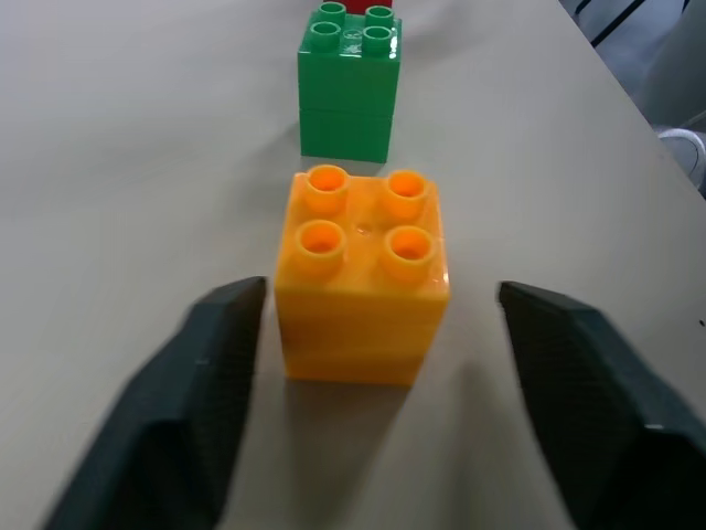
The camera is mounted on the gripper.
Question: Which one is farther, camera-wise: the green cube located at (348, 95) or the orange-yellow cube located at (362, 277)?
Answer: The green cube.

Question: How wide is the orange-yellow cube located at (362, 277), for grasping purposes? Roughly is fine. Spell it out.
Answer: Three centimetres.

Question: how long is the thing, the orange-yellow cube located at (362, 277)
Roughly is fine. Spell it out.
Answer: Five centimetres.

